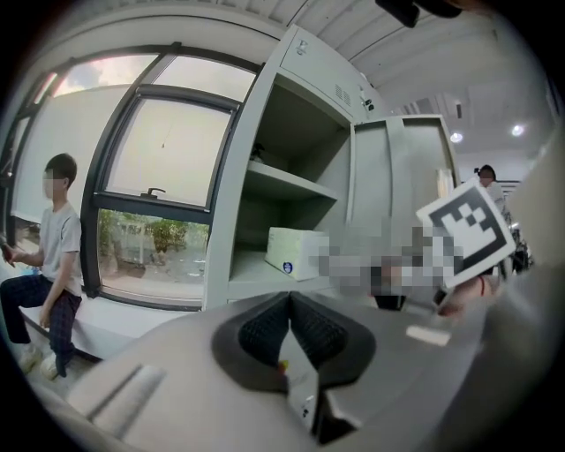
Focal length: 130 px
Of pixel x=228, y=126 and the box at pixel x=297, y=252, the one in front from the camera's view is the box at pixel x=297, y=252.
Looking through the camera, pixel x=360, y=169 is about 29.2 centimetres away.
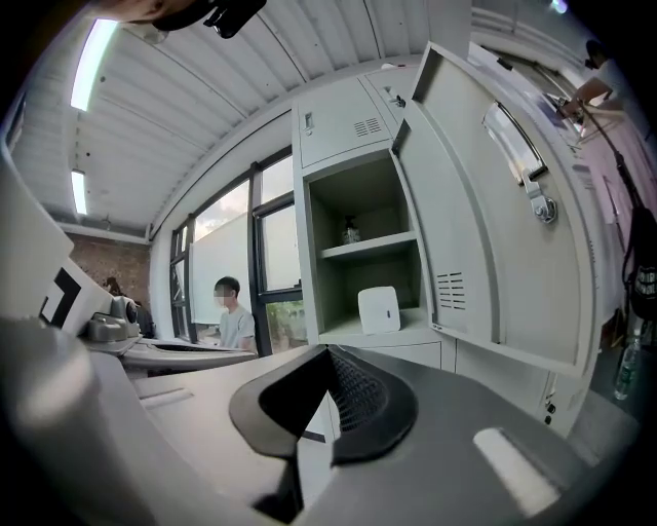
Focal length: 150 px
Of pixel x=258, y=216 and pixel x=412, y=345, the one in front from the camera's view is pixel x=412, y=345.
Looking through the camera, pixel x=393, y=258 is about 64.0 centimetres away.
